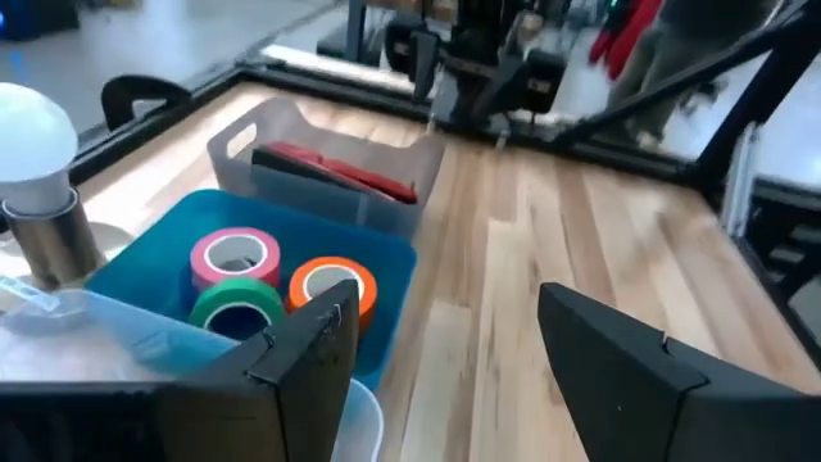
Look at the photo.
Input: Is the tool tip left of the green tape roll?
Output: no
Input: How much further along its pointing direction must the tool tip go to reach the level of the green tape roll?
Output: 14.0 cm
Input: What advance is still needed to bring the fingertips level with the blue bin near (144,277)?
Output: 15.7 cm
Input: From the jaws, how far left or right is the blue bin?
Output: left: 19.4 cm
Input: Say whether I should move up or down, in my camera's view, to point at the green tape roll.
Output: down
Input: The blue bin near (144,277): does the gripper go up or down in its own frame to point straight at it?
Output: down
